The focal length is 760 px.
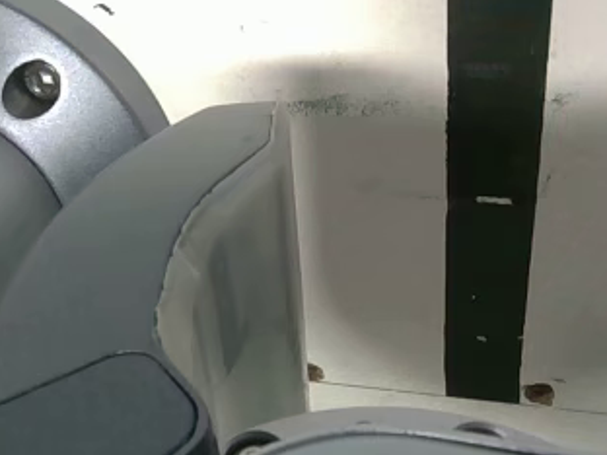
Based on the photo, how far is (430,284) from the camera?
195 millimetres

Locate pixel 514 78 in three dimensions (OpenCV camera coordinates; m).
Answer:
(0.044, -0.031, 0.157)

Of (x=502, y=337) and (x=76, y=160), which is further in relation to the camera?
(x=502, y=337)

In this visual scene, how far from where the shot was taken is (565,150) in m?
0.164

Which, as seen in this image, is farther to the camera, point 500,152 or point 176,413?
point 500,152

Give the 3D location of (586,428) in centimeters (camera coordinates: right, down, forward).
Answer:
(7.8, 5.5, 21.6)

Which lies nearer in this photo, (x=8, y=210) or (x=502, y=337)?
(x=8, y=210)

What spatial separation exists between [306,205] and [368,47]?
46 mm

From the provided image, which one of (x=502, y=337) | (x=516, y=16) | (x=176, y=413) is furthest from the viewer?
(x=502, y=337)

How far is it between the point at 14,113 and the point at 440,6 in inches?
3.65

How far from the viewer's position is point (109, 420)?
0.070 meters

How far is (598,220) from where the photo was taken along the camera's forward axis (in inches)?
6.84

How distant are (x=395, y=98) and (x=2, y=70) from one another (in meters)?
0.085

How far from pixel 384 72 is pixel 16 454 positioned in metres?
0.116

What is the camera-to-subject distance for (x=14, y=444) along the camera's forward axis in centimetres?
6.9

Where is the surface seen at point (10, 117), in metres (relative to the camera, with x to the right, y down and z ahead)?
(-0.063, -0.024, 0.160)

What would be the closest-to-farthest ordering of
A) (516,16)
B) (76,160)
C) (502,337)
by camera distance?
1. (516,16)
2. (76,160)
3. (502,337)

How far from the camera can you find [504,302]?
194 mm

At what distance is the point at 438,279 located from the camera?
0.193 m

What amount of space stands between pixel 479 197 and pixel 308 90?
0.047m

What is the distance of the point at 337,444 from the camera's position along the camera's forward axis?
0.062m

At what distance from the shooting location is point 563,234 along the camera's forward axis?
178mm
